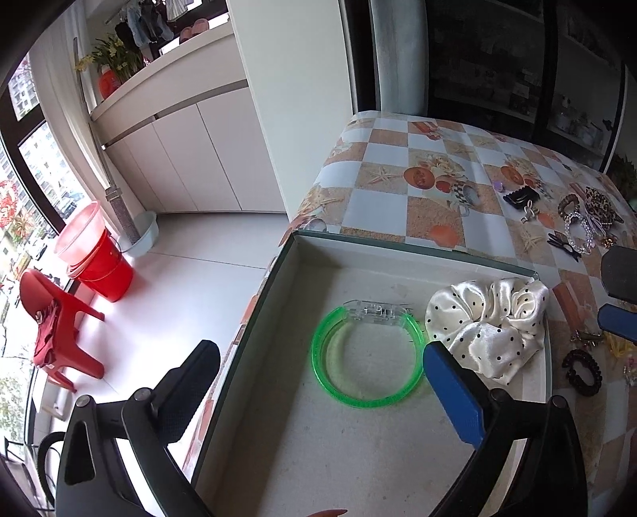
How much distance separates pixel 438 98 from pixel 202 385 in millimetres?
974

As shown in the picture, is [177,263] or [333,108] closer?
[333,108]

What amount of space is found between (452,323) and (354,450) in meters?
0.107

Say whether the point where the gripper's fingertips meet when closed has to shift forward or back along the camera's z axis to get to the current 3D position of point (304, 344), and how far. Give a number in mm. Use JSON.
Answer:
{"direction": "forward", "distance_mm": 40}

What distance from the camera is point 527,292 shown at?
0.114 metres

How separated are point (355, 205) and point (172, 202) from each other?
1.282m

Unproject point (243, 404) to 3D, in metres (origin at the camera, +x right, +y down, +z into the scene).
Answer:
(-0.052, 0.088, 0.141)

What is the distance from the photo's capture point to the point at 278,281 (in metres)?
0.178

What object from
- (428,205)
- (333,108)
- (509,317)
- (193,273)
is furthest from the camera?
(193,273)

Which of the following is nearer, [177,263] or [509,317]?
[509,317]

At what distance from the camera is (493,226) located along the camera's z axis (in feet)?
0.728

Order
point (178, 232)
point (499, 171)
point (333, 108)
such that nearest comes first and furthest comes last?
point (499, 171)
point (333, 108)
point (178, 232)

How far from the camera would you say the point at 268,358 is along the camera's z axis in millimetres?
167

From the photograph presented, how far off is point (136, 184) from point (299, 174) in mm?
1106

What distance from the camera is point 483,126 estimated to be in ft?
2.160

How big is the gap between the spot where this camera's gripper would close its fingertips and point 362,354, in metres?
0.048

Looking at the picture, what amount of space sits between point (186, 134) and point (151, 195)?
60.0 centimetres

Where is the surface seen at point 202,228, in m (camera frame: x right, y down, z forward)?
(-0.626, -0.230, 1.173)

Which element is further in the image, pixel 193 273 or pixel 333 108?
pixel 193 273

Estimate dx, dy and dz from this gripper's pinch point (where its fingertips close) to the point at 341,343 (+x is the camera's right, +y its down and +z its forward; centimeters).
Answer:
(1.5, 1.5, 3.8)

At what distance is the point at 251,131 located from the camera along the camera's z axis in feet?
2.331

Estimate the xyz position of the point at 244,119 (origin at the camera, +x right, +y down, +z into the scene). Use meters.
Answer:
(-0.255, -0.506, 0.675)

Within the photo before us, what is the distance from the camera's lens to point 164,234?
122.5cm

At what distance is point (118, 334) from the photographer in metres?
0.871

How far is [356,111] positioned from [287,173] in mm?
292

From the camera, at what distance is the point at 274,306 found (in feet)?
0.577

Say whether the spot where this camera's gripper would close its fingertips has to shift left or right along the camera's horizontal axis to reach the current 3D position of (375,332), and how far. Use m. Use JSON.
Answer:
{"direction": "right", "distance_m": 0.039}
